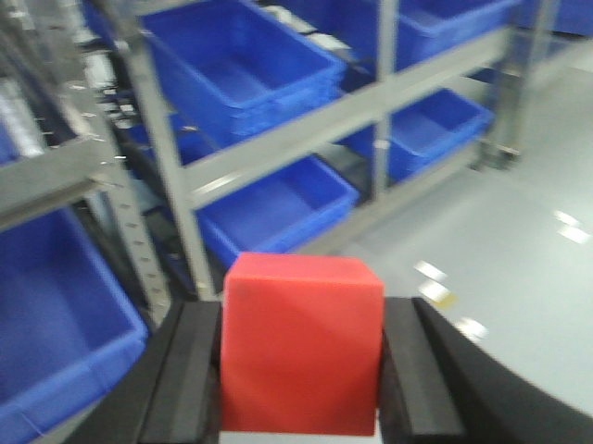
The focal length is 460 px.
The red block seen at (303, 343) lies at a distance from pixel (483, 429) of about 1.5 inches.
Pixel (262, 377) is at a depth of 3.9 inches.
In this image, the depth of the red block seen at (303, 343) is roughly 3.8 inches.
From where the picture was taken, the shelf seen at (306, 125) is about 45.5 inches away.
